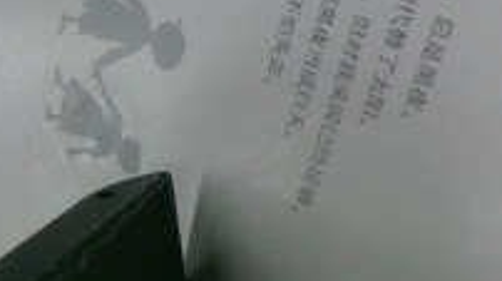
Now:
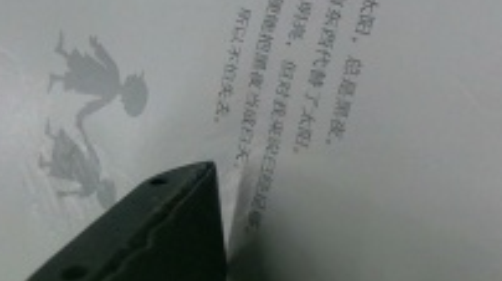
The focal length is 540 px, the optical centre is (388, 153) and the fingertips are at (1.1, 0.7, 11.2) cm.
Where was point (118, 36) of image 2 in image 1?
out of view
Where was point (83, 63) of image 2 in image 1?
[104, 4]
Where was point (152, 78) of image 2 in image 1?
[191, 27]
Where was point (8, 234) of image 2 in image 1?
[2, 190]
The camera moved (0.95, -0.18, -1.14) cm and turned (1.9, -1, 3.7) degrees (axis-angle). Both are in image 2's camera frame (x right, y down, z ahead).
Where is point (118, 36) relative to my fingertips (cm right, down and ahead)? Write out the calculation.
Same point in image 1: out of view, so can't triangulate
Depth by eye ≈ 11.4 cm
Right of the camera = (x - centre x) * depth / focal length = (118 - 388) * 11.4 / 540 = -5.7 cm
Down from the camera = (y - centre y) * depth / focal length = (36 - 153) * 11.4 / 540 = -2.5 cm
Offset = (right, down, depth) - fingertips = (-5.7, -2.5, 11.4) - (1.1, 0.7, 11.2) = (-6.8, -3.2, 0.2) cm
Is that point where the fingertips would close? no
